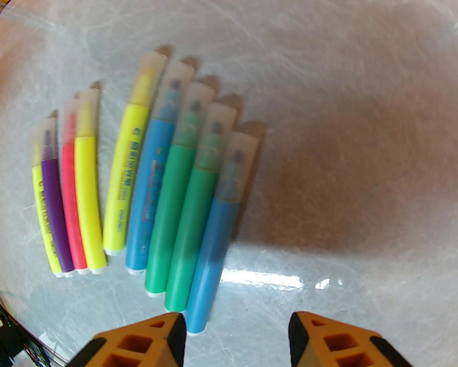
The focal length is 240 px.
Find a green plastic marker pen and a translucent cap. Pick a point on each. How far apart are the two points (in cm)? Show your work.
Green plastic marker pen: pixel (220, 120), depth ≈ 12.7 cm
Translucent cap: pixel (242, 146), depth ≈ 12.9 cm
Offset across the image ≈ 1.9 cm
Depth offset = 12.9 - 12.7 = 0.2 cm
Straight-line distance = √(offset across the image² + depth offset²) = √(1.9² + 0.2²) = 1.9 cm
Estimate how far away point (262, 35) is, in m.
0.118
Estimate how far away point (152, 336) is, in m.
0.068
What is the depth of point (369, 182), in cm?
12.2
